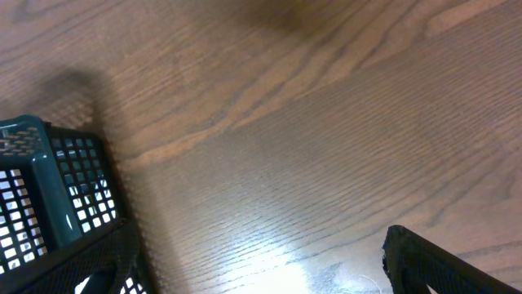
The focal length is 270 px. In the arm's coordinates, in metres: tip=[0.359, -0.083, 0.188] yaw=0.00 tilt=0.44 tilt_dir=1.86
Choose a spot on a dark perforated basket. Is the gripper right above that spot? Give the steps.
Dark perforated basket: at (68, 196)
Where the gripper would land: (283, 175)
Error right in the picture ≈ -0.191 m
Error up in the picture ≈ -0.014 m
Picture right, in the arm's axes = (cos(yaw), sin(yaw)) = (cos(0.00), sin(0.00)) = (1.000, 0.000)
Picture up, in the arm's axes = (-sin(yaw), cos(yaw)) = (0.000, 1.000)
Move = error right · picture right + error up · picture up = -0.191 · (1.000, 0.000) + (-0.014) · (0.000, 1.000) = (-0.191, -0.014) m
Target = tip + move = (0.359, -0.083) + (-0.191, -0.014) = (0.168, -0.097) m
Length of the move = √((-0.191)² + (-0.014)²) = 0.192 m
Lined up (within 0.02 m)? 0.192 ≥ 0.02, so no
